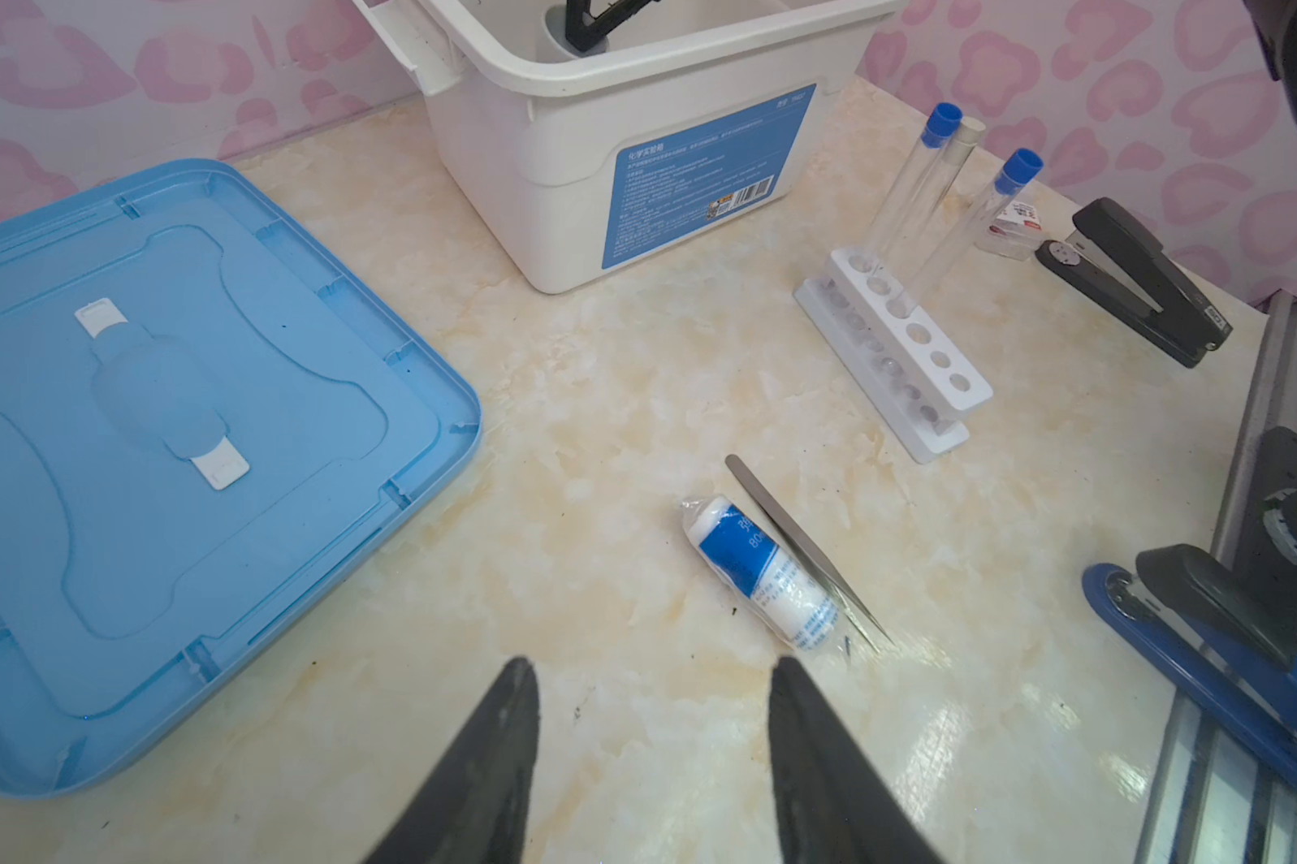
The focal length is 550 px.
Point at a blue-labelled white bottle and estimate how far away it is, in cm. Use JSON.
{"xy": [753, 564], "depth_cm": 28.9}
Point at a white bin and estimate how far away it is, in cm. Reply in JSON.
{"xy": [601, 155], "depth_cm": 32.0}
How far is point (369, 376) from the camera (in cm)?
34.5
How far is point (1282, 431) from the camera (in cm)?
42.7
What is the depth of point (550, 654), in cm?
27.9
